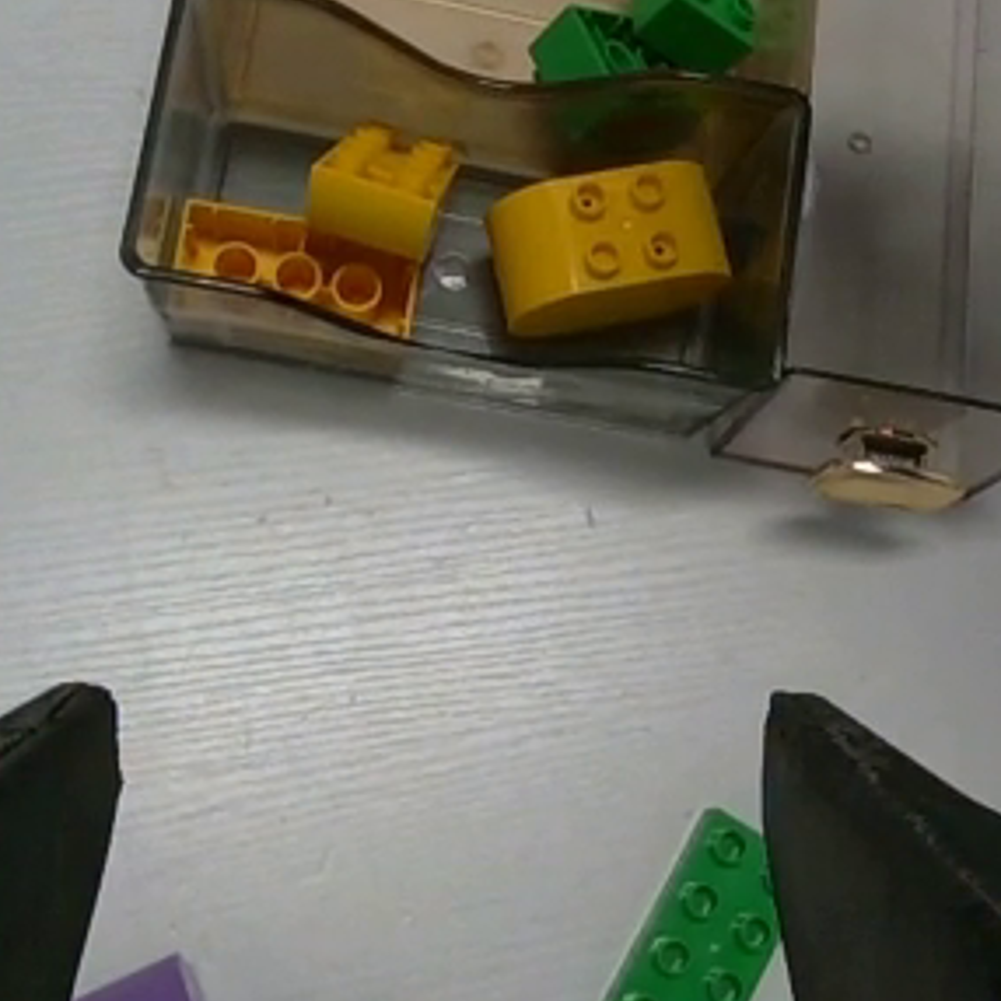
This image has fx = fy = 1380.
To get the green brick at (x=582, y=47) to the green lego at (x=705, y=943), which way does it have to go in the frame: down or up?
(A) down
(B) up
-> (A) down
Is the yellow lego at (x=603, y=250) too wide to be grasped by fingers that can open only to 7 centimetres?
(A) Yes
(B) No
-> (B) No
Judging by the image, which way, down or up, should the green lego at (x=705, y=943) go to reach the yellow lego at (x=603, y=250)?
(A) down
(B) up
-> (B) up
